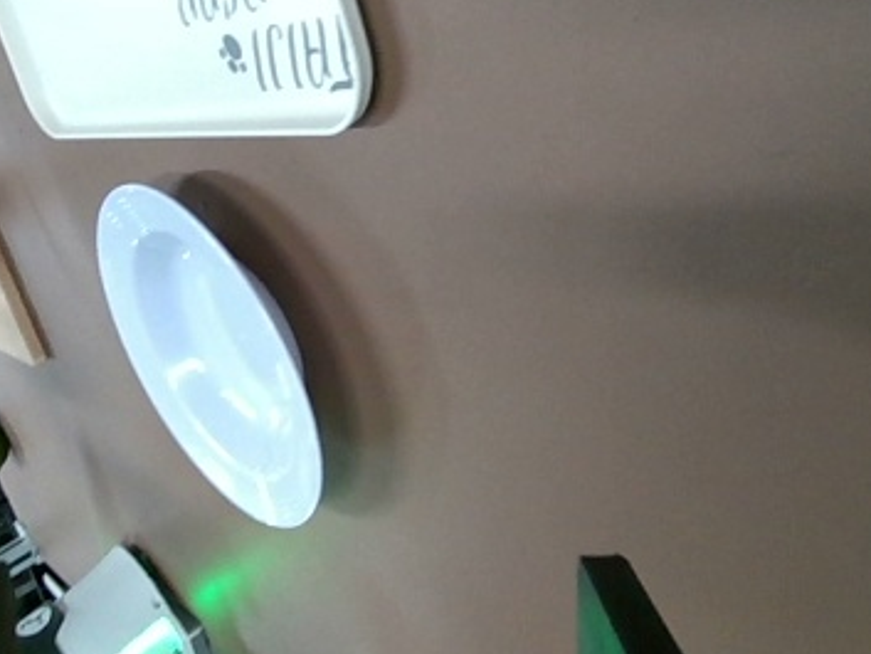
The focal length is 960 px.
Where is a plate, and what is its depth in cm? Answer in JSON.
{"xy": [215, 346], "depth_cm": 59.7}
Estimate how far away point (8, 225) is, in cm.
88.2
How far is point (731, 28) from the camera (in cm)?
25.7
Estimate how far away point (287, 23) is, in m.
0.409
